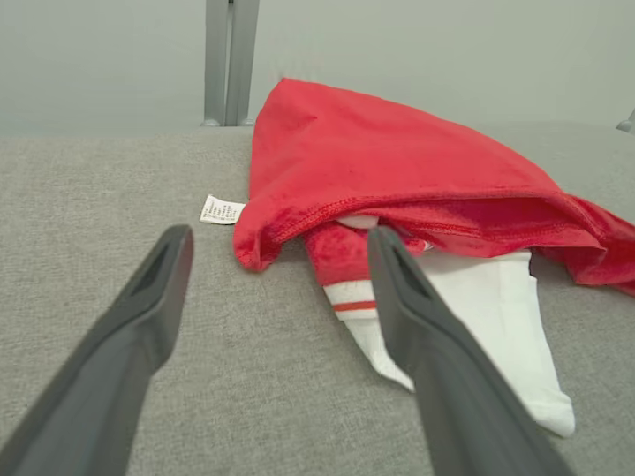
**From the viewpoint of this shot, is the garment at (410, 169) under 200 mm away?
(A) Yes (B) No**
(B) No

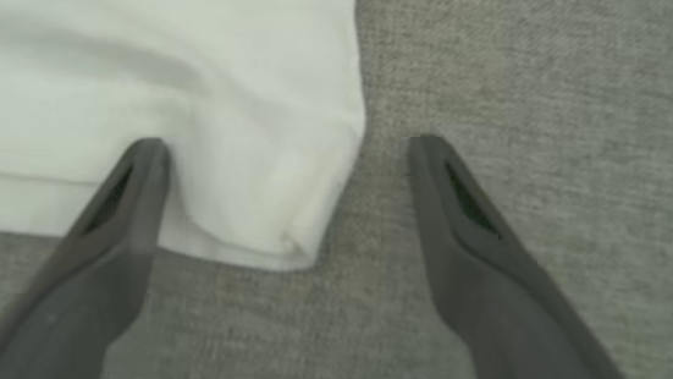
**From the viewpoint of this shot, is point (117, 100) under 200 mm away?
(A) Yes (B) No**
(A) Yes

